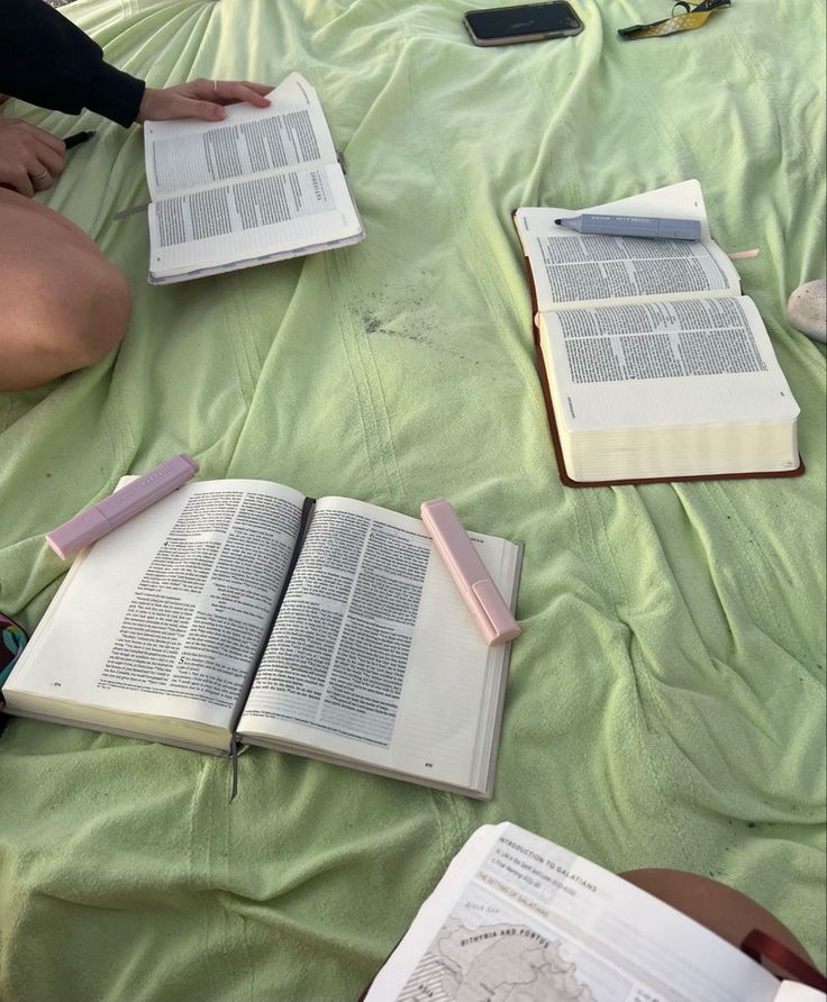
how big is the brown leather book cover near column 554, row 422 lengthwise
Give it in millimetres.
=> 304
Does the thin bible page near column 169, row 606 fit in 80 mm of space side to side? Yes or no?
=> no
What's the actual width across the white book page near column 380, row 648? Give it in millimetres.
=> 194
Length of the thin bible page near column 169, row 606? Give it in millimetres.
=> 238
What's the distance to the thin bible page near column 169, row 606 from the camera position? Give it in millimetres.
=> 936
